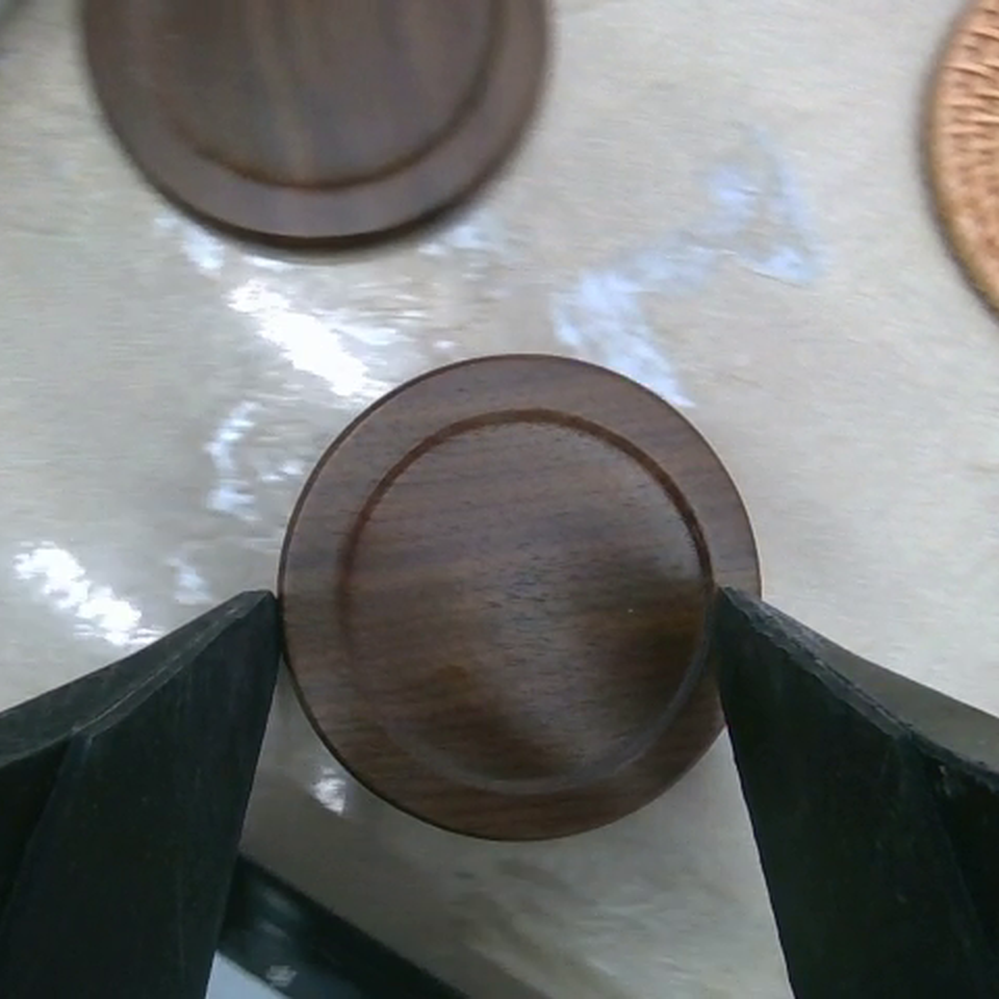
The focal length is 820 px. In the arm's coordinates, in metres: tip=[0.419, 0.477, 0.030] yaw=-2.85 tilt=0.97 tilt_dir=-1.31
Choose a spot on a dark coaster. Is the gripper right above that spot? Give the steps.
Dark coaster: pixel (513, 546)
Spot straight below the gripper: (496, 610)
Offset right in the picture: about 0.003 m
Offset up in the picture: about 0.011 m
Picture right, in the arm's axes = (cos(yaw), sin(yaw)) = (cos(-2.85), sin(-2.85)) = (-0.958, -0.287)
Picture up, in the arm's axes = (-sin(yaw), cos(yaw)) = (0.287, -0.958)
Move = offset right * picture right + offset up * picture up = 0.003 * (-0.958, -0.287) + 0.011 * (0.287, -0.958) = (0.000, -0.011) m
Target = tip + move = (0.419, 0.477) + (0.000, -0.011) = (0.419, 0.466) m
Distance to move = sqrt(0.000^2 + (-0.011)^2) = 0.011 m
Lined up (within 0.02 m)? 0.011 < 0.02, so yes
